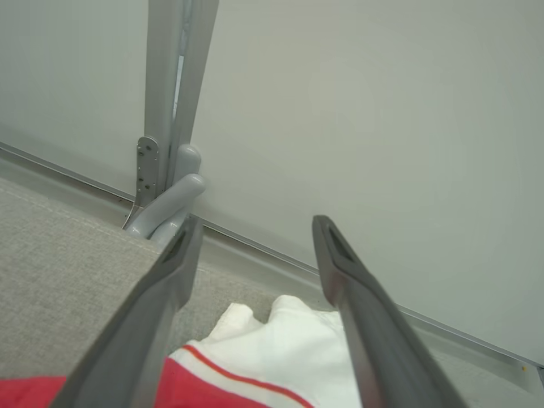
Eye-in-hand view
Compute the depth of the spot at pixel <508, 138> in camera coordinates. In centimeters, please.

Approx. 32.8 centimetres

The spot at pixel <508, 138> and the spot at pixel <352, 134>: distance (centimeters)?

Approx. 17.0 centimetres

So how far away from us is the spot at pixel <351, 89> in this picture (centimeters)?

Approx. 31.3 centimetres

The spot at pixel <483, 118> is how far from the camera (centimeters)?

Approx. 32.0 centimetres

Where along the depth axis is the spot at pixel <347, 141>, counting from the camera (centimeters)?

Approx. 34.6 centimetres

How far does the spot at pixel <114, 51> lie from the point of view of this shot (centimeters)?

Approx. 30.8 centimetres

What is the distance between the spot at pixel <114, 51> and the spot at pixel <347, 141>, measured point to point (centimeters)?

Approx. 29.5 centimetres

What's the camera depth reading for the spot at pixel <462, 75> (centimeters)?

Approx. 29.8 centimetres

